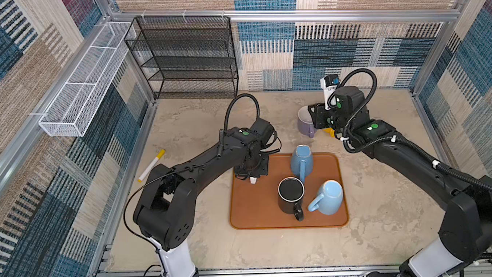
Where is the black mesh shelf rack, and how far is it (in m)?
(155, 43), 1.067 m
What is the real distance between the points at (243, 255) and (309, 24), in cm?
81.2
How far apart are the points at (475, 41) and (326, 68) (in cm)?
51.9
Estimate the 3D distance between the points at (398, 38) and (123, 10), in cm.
101.0
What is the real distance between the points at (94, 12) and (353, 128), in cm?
89.0
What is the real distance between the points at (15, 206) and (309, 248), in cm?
74.1
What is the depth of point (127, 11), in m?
0.947
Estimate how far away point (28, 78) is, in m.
0.647
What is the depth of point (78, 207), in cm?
80.3
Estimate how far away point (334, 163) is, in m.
0.995
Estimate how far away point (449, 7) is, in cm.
97.2
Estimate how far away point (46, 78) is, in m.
0.696
